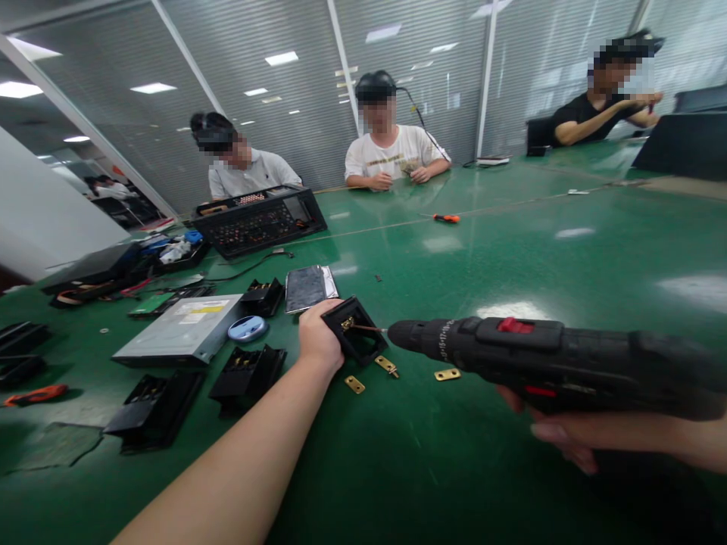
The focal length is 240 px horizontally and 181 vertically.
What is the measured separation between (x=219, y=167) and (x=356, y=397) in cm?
165.6

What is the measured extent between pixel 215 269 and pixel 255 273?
0.18 m

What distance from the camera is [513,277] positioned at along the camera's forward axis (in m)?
0.42

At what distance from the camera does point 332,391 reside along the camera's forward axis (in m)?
0.28

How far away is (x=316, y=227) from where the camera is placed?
32.25 inches

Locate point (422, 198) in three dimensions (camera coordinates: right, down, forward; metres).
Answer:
(0.381, -0.633, 1.563)

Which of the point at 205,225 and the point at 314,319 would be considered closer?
the point at 314,319

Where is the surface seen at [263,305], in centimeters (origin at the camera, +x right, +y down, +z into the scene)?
(-19.1, 8.5, 44.6)

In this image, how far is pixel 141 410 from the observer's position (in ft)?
0.85

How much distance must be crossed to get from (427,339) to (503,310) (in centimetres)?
23.5

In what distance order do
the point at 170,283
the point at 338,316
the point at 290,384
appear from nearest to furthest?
1. the point at 290,384
2. the point at 338,316
3. the point at 170,283

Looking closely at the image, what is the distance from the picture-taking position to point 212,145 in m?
1.19

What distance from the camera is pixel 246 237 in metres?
0.74

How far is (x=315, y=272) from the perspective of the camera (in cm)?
51.2

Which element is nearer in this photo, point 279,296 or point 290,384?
point 290,384

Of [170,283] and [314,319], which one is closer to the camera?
[314,319]

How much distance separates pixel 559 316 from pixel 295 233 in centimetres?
73.9

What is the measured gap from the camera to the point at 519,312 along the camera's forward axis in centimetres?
34.5

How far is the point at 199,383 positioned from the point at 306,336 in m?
0.21

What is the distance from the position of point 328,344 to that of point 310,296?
190mm

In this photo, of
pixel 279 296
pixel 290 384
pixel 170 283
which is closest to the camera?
pixel 290 384

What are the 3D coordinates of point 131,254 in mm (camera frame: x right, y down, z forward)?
(-857, -86, 874)

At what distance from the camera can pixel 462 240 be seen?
3049mm
